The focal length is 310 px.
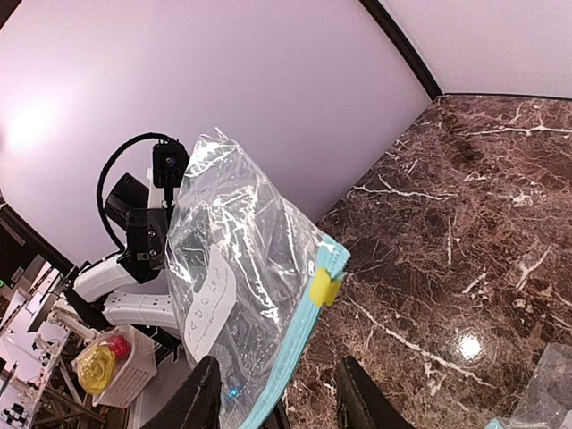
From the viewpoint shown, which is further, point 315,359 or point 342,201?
point 342,201

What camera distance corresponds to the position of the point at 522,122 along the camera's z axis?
407mm

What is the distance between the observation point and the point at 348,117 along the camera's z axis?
0.70 m

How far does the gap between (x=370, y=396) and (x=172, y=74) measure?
675mm

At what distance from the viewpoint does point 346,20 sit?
2.083 feet

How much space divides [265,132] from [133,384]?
30.24 inches

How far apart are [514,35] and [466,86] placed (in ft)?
0.77

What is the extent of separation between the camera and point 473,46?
0.49m

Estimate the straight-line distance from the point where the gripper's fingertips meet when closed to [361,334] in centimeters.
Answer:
35.4

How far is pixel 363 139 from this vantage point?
2.392 feet

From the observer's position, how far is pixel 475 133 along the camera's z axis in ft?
1.62

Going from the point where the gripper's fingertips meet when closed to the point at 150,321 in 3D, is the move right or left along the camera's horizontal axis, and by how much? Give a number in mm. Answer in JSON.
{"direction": "left", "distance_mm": 238}

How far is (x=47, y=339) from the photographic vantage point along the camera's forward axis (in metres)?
2.84

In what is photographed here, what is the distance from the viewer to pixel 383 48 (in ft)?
2.22

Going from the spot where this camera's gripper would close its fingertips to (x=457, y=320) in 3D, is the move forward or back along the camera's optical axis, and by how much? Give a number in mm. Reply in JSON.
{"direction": "forward", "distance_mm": 217}

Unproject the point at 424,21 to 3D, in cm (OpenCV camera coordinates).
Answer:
(33.8, -44.6, 55.4)

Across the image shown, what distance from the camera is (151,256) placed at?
314 millimetres

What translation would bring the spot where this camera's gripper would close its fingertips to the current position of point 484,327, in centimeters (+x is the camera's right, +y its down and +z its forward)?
(23.4, 7.5, 18.2)

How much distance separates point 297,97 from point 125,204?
1.500ft

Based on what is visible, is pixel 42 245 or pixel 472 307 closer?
pixel 472 307

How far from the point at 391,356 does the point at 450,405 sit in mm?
110

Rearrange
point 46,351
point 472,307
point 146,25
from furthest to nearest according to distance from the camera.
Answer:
1. point 46,351
2. point 146,25
3. point 472,307

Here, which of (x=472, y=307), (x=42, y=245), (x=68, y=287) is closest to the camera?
(x=472, y=307)

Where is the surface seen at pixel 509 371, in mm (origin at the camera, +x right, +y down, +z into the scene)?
(235, 158, 220)

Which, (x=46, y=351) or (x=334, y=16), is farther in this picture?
(x=46, y=351)

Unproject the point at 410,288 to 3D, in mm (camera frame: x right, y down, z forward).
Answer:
(188, 103, 398)

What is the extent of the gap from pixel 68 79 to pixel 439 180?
79.7 centimetres
